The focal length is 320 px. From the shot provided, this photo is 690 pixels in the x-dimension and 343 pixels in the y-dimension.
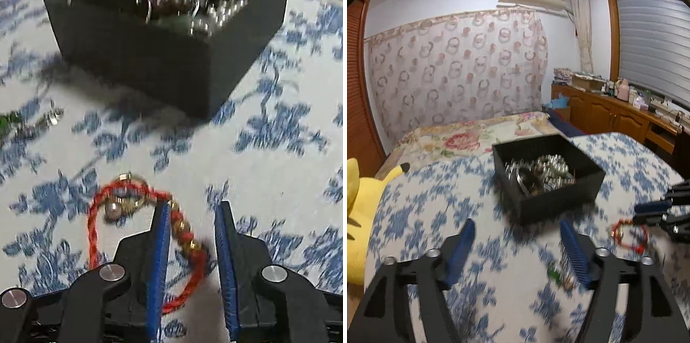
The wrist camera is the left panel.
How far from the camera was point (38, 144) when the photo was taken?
183mm

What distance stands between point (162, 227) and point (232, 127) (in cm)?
9.0

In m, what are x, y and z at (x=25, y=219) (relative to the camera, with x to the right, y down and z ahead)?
(-0.077, 0.027, 0.156)

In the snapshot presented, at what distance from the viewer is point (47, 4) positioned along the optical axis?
0.179m

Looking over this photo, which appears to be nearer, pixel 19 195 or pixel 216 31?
pixel 216 31

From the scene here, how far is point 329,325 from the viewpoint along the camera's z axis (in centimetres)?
6.8

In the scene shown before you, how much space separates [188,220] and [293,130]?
0.260 ft

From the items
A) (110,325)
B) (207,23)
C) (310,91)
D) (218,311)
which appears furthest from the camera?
(207,23)

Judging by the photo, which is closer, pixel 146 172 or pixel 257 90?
pixel 146 172

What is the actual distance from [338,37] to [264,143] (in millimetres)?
133

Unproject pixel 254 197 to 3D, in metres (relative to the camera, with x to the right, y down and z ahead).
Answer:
(0.040, 0.013, 0.151)

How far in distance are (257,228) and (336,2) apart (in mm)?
966

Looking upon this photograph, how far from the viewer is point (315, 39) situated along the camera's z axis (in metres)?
0.216

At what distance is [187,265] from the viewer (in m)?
0.137

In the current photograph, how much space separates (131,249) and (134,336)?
31 mm

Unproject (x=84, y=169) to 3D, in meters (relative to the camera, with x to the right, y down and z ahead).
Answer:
(-0.048, 0.000, 0.170)

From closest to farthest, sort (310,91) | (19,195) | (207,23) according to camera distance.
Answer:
(19,195), (310,91), (207,23)

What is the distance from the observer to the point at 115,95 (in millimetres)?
199

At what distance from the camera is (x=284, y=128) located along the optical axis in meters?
0.172

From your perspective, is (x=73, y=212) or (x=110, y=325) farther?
(x=73, y=212)

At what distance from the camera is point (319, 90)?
0.186 m

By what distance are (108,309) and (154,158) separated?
0.346ft

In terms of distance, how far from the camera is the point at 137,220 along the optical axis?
0.151 m
